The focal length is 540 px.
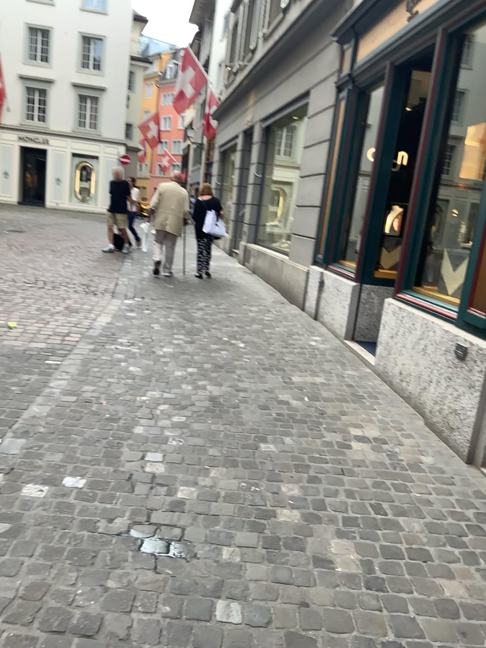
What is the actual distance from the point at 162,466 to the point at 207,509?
0.43m

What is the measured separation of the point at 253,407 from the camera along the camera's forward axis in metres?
3.65

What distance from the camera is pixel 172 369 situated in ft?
13.8

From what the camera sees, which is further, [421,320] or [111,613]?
[421,320]

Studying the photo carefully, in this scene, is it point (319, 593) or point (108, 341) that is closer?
point (319, 593)

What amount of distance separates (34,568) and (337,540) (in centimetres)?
118

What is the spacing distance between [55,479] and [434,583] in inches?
64.8

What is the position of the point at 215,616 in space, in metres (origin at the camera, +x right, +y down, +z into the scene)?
(-0.09, 0.96, 1.80)

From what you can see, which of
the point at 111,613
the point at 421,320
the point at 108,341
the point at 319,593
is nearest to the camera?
the point at 111,613

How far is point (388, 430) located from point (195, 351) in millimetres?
1893

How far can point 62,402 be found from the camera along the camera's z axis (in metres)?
3.33

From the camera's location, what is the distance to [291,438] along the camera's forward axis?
127 inches

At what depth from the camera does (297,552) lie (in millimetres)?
2163

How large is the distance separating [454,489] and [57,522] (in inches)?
75.5

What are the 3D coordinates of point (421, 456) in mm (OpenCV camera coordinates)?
(1026, 758, 3139)

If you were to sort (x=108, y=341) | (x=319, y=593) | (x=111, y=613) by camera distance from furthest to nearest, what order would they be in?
(x=108, y=341) → (x=319, y=593) → (x=111, y=613)

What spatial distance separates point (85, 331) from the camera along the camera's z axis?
4855 mm

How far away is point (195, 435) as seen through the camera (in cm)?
313

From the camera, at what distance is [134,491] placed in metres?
2.47

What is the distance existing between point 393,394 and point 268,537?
2229 millimetres

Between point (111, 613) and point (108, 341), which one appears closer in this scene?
point (111, 613)

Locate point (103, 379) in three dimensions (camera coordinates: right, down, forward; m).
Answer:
(-0.97, 0.39, 3.80)

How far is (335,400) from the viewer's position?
394 cm
